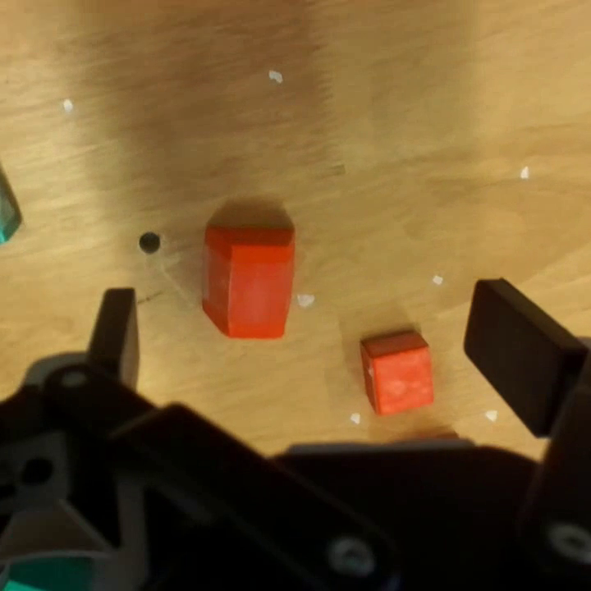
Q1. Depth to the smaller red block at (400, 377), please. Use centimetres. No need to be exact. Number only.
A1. 28

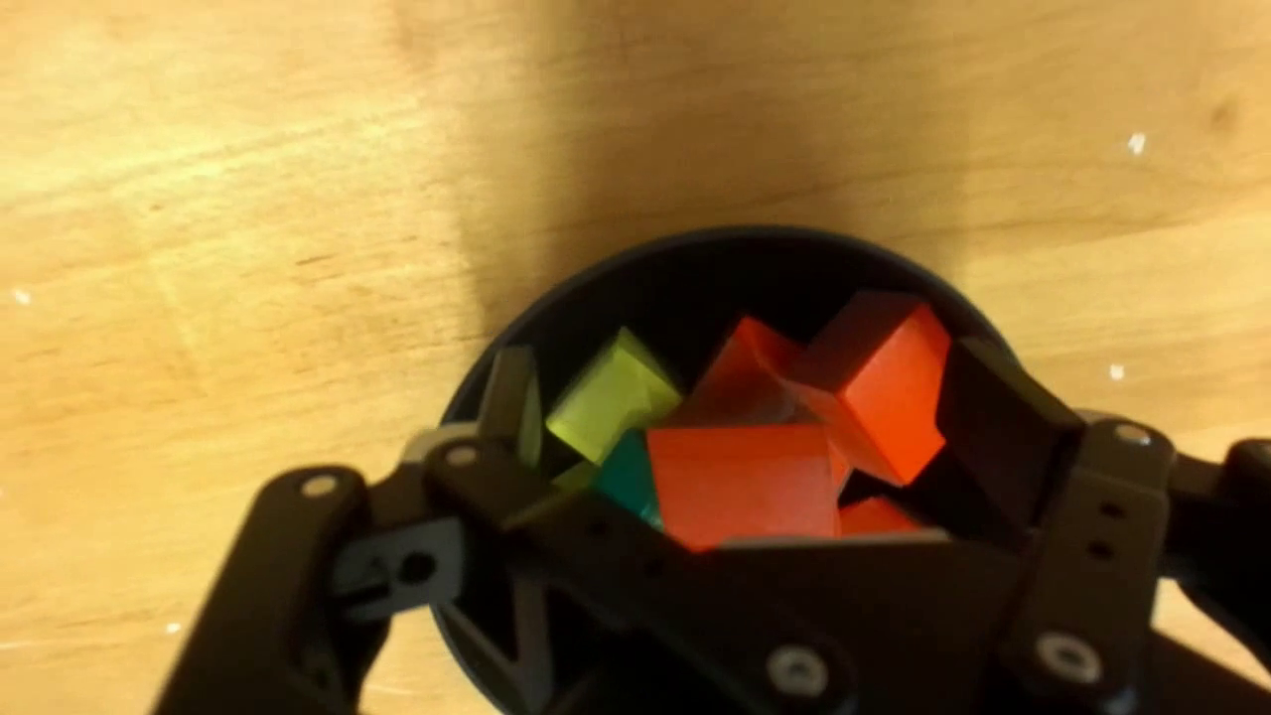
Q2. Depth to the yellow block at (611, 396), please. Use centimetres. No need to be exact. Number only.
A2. 22

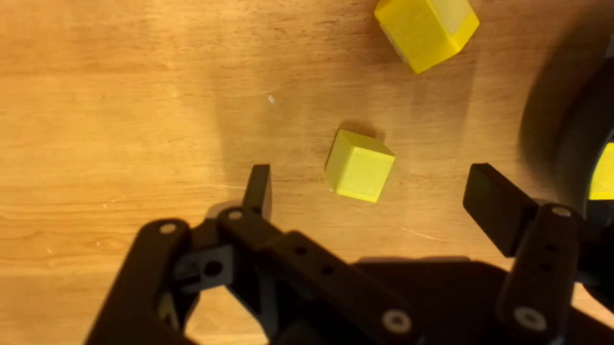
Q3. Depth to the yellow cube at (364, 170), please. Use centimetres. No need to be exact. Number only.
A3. 22

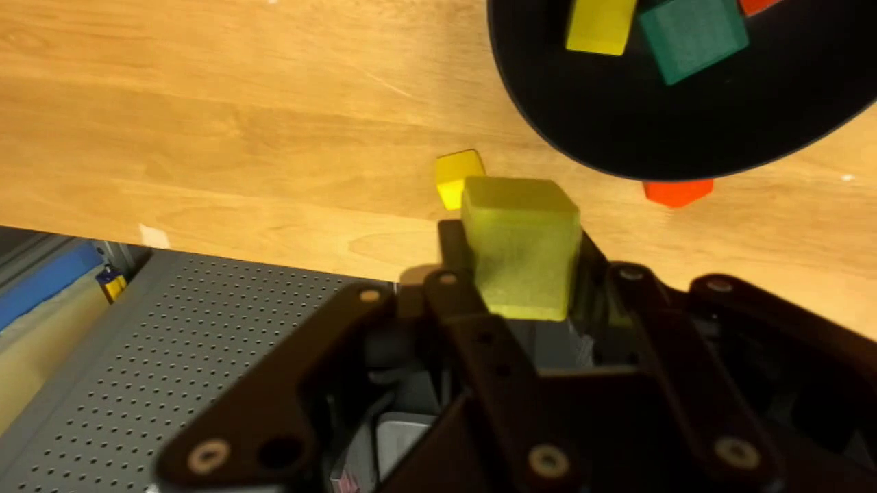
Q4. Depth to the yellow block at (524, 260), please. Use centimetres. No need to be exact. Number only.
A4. 14

